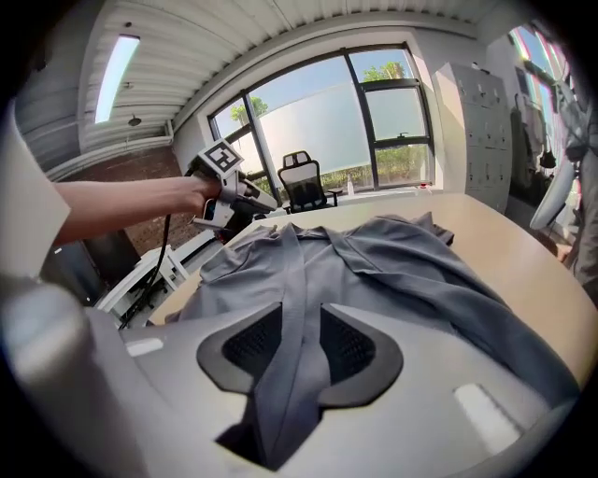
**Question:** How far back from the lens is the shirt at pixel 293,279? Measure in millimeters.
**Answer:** approx. 247 millimeters

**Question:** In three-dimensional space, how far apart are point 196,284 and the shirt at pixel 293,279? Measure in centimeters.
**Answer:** approx. 31.6 centimeters

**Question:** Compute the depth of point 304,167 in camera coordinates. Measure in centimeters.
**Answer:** approx. 160.9 centimeters

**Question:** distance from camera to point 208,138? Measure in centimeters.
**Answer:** approx. 202.9 centimeters

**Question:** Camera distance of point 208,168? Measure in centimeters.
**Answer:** approx. 19.6 centimeters

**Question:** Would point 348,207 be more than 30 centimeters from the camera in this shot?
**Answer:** yes

